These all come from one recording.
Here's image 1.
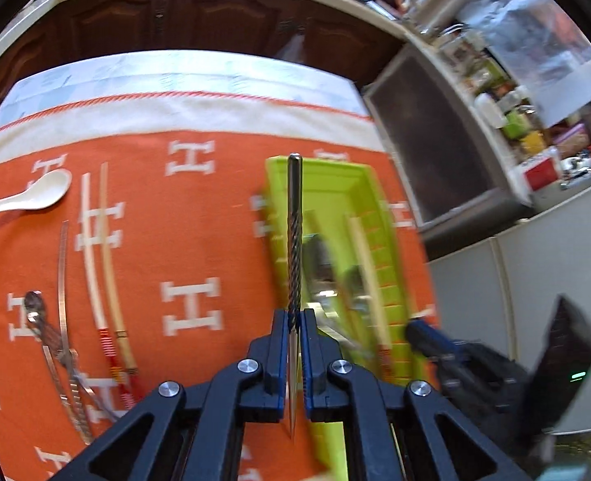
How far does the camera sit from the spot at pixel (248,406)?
Approximately 64 mm

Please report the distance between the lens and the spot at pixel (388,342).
Approximately 240 mm

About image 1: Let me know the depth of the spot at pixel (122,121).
Approximately 218 mm

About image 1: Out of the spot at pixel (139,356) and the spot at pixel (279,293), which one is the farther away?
The spot at pixel (279,293)

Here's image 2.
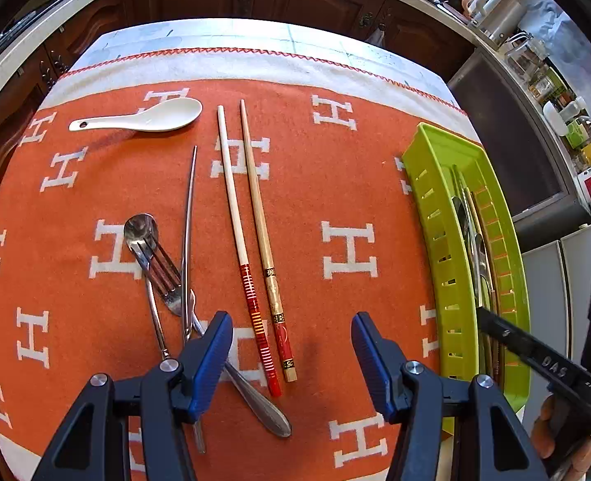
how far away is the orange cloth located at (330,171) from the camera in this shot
Approximately 212 mm

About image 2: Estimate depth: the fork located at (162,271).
Approximately 152 mm

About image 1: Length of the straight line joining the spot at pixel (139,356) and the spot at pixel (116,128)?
Approximately 238 mm

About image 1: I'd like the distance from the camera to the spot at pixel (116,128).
Approximately 212 mm

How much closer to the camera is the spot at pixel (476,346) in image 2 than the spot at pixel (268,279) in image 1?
84 mm

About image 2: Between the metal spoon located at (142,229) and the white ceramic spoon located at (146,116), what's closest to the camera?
The metal spoon

